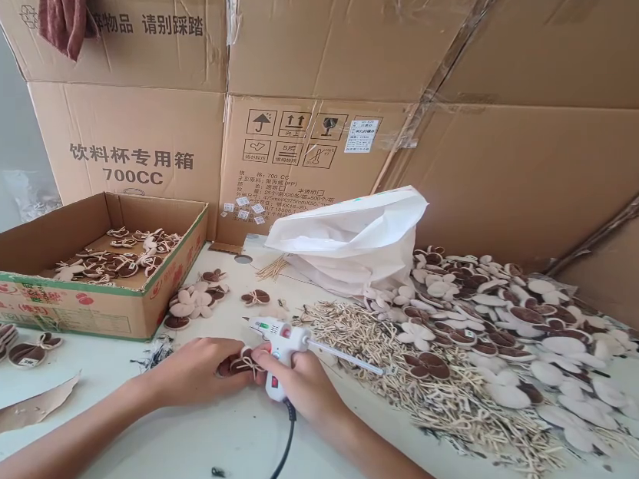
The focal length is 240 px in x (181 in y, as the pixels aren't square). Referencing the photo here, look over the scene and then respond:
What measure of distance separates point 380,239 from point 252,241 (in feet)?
1.374

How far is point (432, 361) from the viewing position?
48.6 cm

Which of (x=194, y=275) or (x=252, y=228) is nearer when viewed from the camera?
(x=194, y=275)

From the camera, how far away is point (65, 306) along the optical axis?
0.258 metres

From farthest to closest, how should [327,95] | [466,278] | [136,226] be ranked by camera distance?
1. [466,278]
2. [136,226]
3. [327,95]

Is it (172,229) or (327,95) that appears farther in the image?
(172,229)

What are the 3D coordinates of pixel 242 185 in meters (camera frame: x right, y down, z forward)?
(-0.190, -0.184, 0.595)

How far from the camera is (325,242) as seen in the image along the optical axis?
0.517m

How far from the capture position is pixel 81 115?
0.396 meters

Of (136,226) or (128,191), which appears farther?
(136,226)

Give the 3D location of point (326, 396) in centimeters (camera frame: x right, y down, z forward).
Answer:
(0.3, 24.9, 32.8)

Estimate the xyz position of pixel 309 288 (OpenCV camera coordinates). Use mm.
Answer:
(-27, 153, 614)

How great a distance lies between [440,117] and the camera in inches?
22.28

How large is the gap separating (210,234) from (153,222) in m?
0.177

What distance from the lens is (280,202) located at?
63.5 cm

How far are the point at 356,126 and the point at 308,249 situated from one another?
0.350 m

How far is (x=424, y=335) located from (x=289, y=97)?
0.652 m

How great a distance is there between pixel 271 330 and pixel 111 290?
0.243 m

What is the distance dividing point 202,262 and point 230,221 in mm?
176

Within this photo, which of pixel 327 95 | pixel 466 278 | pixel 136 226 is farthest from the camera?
pixel 466 278

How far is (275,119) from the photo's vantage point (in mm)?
507

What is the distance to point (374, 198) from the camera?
1.568 feet

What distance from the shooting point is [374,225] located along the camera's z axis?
46.5cm
